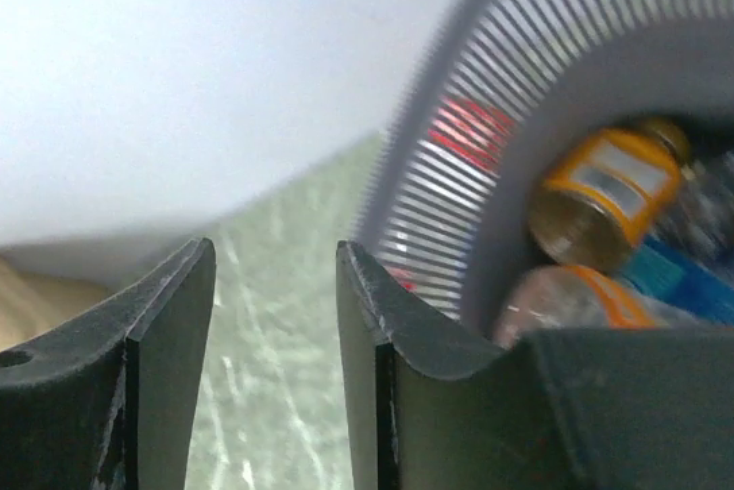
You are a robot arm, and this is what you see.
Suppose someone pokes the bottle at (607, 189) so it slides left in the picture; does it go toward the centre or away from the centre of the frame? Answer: toward the centre
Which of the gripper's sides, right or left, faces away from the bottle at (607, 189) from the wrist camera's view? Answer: left
